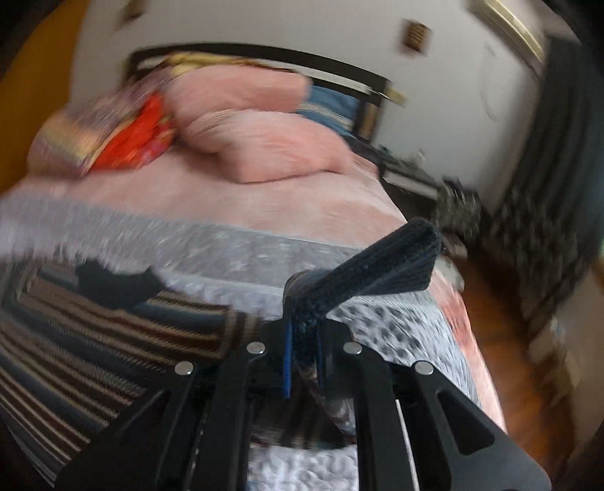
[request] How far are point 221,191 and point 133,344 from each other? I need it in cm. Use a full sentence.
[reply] Measured point to point, point 221,191 and point 133,344 are 45.9 centimetres apart.
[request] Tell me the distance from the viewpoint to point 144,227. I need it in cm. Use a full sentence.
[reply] Along the camera's viewing axis, point 144,227 is 40.8 centimetres out.
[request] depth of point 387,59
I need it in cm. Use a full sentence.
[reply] In camera coordinates, point 387,59 has a depth of 115.6 centimetres.
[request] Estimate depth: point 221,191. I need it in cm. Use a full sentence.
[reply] Looking through the camera, point 221,191 is about 58.9 centimetres away.
